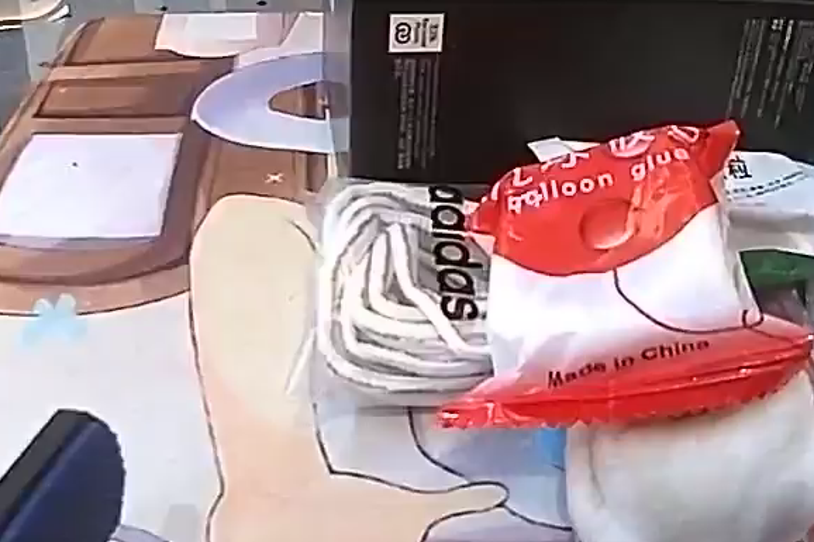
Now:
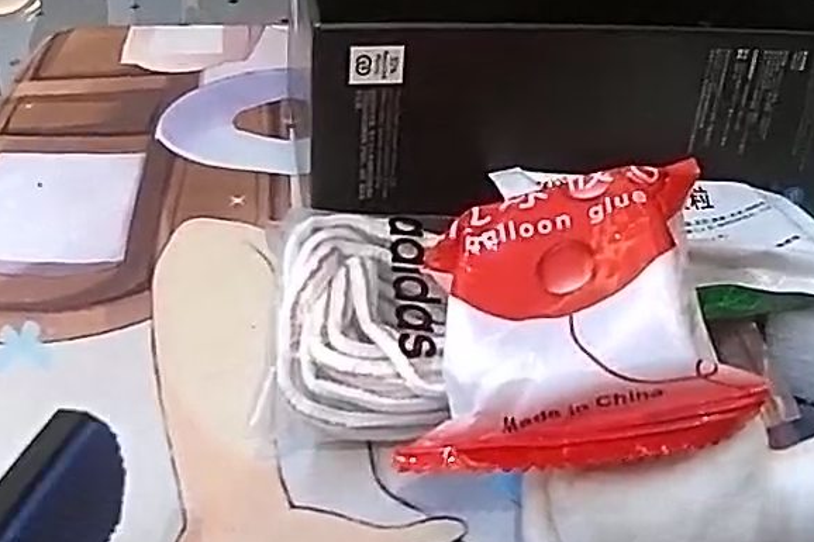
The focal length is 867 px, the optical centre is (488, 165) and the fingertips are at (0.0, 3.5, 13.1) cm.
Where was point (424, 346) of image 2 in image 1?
[466, 308]
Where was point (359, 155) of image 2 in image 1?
[398, 124]
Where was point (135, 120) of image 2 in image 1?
[171, 102]
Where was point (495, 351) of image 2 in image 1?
[540, 306]
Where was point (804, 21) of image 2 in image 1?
out of view
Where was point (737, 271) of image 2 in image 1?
[777, 235]
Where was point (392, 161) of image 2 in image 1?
[431, 130]
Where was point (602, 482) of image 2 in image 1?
[647, 438]
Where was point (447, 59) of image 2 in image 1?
[484, 30]
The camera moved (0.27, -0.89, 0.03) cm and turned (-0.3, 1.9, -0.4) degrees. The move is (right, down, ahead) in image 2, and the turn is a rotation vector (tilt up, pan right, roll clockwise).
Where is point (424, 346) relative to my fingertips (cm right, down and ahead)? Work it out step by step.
In image 1: (466, 308)
Lens distortion: small
Without the rotation = (466, 308) rotated by (0.3, -1.9, 0.4) degrees = (436, 303)
Parallax in y = 303 - 346 = -43 px
Pixels from centre = 303 - 165 = 138 px
Depth = (focal length * move down - pixels from centre * move ahead) / parallax = (867 * (-0.89) - 138 * 0.03) / (-43) = (-771.63 - 4.14) / (-43) = -775.77 / (-43) = 18.0 cm
Right of the camera = (x - centre x) * depth / focal length = (424 - 488) * 18.0 / 867 = -1.3 cm
Down from the camera = (y - centre y) * depth / focal length = (346 - 165) * 18.0 / 867 = 3.8 cm
From the fingertips = (right, down, depth) - fingertips = (-1.3, 3.8, 18.0) - (0.0, 3.5, 13.1) = (-1.3, 0.3, 4.9) cm
Between the fingers? no
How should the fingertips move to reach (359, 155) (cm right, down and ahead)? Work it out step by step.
In image 1: (398, 124)
Lens distortion: small
Without the rotation = (398, 124) rotated by (0.3, -1.9, 0.4) degrees = (369, 119)
Parallax in y = 119 - 155 = -36 px
Pixels from centre = 119 - 165 = -46 px
Depth = (focal length * move down - pixels from centre * move ahead) / parallax = (867 * (-0.89) - (-46) * 0.03) / (-36) = (-771.63 - (-1.38)) / (-36) = -770.25 / (-36) = 21.4 cm
Right of the camera = (x - centre x) * depth / focal length = (359 - 488) * 21.4 / 867 = -3.2 cm
Down from the camera = (y - centre y) * depth / focal length = (155 - 165) * 21.4 / 867 = -0.2 cm
From the fingertips = (right, down, depth) - fingertips = (-3.2, -0.2, 21.4) - (0.0, 3.5, 13.1) = (-3.2, -3.7, 8.3) cm
Between the fingers? no
